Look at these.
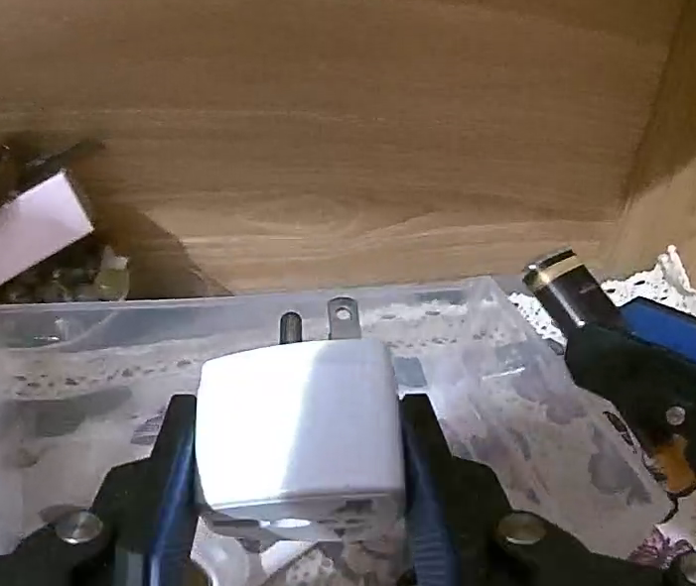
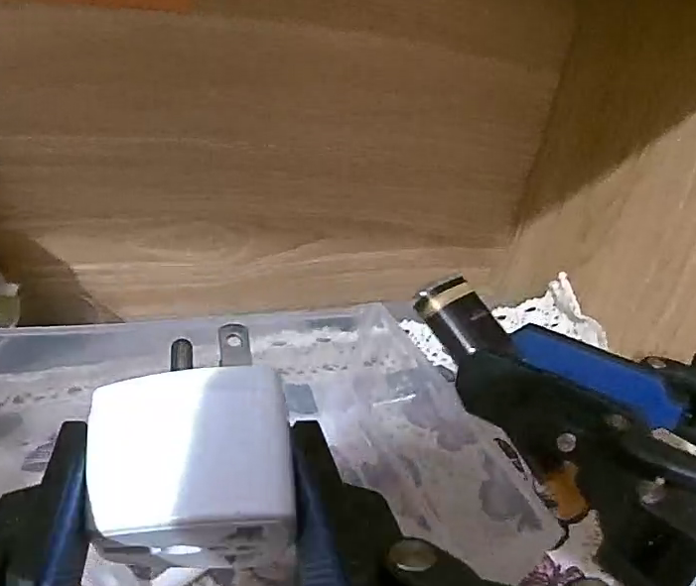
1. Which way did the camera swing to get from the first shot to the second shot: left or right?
Right.
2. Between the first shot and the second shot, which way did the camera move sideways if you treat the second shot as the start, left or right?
Left.
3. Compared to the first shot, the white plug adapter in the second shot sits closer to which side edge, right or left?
Left.
